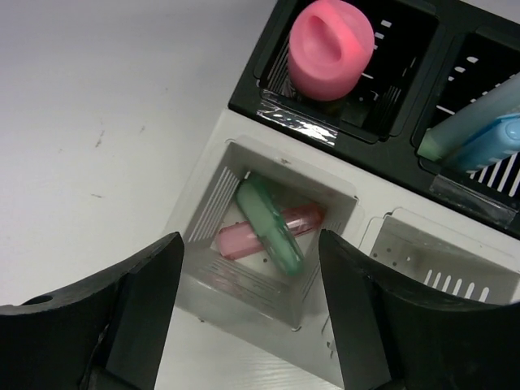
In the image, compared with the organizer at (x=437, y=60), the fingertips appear lower.
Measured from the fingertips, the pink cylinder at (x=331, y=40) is 9.9 cm away.
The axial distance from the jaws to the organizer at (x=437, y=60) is 8.4 cm.
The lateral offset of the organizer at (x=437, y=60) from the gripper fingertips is 10.0 cm to the right.
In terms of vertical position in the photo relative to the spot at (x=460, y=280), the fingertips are further up.
